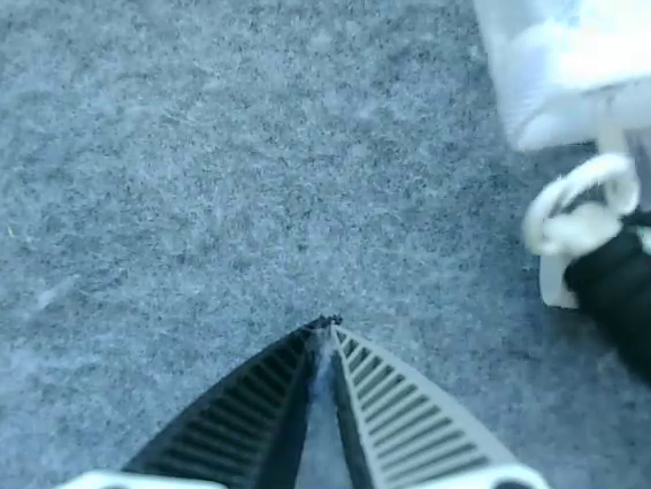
Q: i need the depth for the point at [615, 430]
Report lengths in cm. Round it. Use a full sentence.
A: Seen from the camera, the point at [615, 430] lies at a depth of 12 centimeters.
Q: How far from the point at [435, 296] is the point at [234, 461]? Report lengths in cm. Round it. Use a full sentence.
A: The estimated distance from the point at [435, 296] to the point at [234, 461] is 7 centimeters.
Q: What is the distance between the point at [615, 430] and the point at [469, 356], measured point to point? Report lengths in cm. Round it. Use a full sentence.
A: The Euclidean distance from the point at [615, 430] to the point at [469, 356] measures 4 centimeters.
